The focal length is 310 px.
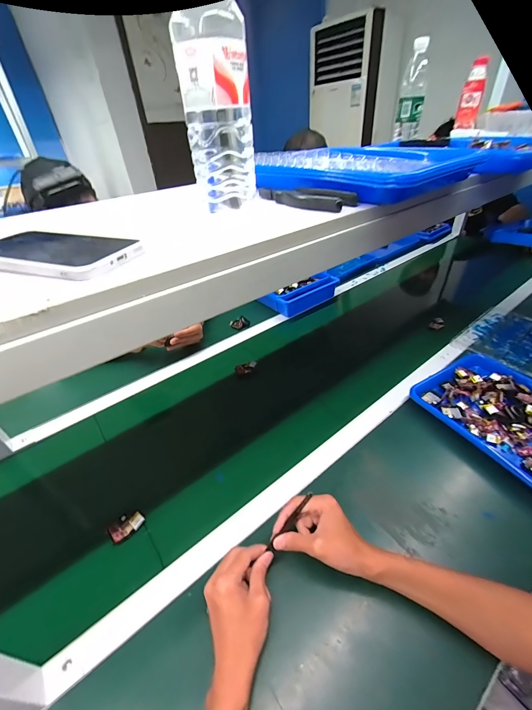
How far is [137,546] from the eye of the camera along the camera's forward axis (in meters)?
0.478

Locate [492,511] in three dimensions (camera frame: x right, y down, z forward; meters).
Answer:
(0.350, 0.242, 0.473)

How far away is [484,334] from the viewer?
83.5 centimetres

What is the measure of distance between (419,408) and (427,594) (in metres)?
0.337

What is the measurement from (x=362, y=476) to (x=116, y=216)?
22.06 inches

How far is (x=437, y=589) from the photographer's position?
36.4 centimetres

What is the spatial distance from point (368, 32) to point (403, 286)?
141.9cm

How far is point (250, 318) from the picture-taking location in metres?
1.000

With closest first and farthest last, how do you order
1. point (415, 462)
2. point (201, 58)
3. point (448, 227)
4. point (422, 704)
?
point (201, 58) < point (422, 704) < point (415, 462) < point (448, 227)

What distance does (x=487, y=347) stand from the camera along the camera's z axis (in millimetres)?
776

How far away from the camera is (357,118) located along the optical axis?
6.327 feet

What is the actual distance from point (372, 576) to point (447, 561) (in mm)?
129

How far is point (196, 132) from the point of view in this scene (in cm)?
32.9

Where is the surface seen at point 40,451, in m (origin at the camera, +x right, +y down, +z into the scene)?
(-0.493, 0.210, 0.668)

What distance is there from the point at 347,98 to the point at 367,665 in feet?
8.298

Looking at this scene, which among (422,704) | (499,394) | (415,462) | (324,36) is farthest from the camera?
(324,36)

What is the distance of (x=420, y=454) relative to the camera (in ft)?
1.864

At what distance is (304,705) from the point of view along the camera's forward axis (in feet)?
1.089

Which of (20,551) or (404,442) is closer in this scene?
(404,442)

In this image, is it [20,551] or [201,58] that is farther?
[20,551]

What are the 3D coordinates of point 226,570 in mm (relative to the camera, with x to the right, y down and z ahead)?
(-48, 265, 375)

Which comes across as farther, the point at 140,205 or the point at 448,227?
the point at 448,227

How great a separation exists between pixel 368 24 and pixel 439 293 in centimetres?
152.0
